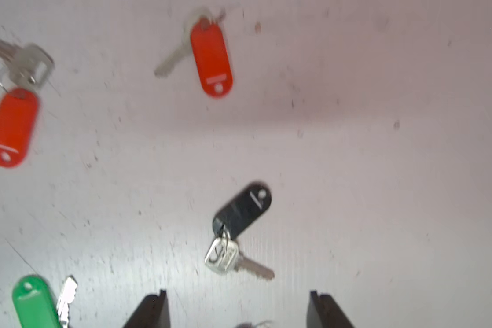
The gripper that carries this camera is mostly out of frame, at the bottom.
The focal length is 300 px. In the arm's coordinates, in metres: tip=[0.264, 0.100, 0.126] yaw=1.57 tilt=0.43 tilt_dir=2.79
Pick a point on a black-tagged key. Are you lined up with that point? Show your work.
Black-tagged key: at (242, 211)
Where the gripper would land: (220, 207)
Gap right in the image ≈ 0.016 m
Gap up in the image ≈ -0.003 m
Image right, in the arm's axes = (cos(yaw), sin(yaw)) = (cos(1.57), sin(1.57)) = (0.001, 1.000)
Image up, in the arm's axes = (-sin(yaw), cos(yaw)) = (-1.000, 0.001)
Move = gap right · image right + gap up · image up = 0.016 · (0.001, 1.000) + (-0.003) · (-1.000, 0.001) = (0.003, 0.016) m
Target = tip + move = (0.264, 0.100) + (0.003, 0.016) = (0.267, 0.116) m
Distance to move = √(0.003² + 0.016²) = 0.016 m
Lined up (within 0.02 m)? 0.016 < 0.02, so yes
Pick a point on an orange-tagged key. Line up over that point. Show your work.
Orange-tagged key: at (19, 105)
Where the gripper would land: (220, 207)
Gap right in the image ≈ -0.128 m
Gap up in the image ≈ 0.067 m
Image right, in the arm's axes = (cos(yaw), sin(yaw)) = (cos(1.57), sin(1.57)) = (0.001, 1.000)
Image up, in the arm's axes = (-sin(yaw), cos(yaw)) = (-1.000, 0.001)
Move = gap right · image right + gap up · image up = -0.128 · (0.001, 1.000) + 0.067 · (-1.000, 0.001) = (-0.067, -0.128) m
Target = tip + move = (0.264, 0.100) + (-0.067, -0.128) = (0.197, -0.028) m
Distance to move = √((-0.067)² + (-0.128)²) = 0.144 m
Lined up already (within 0.02 m)? 0.144 ≥ 0.02, so no
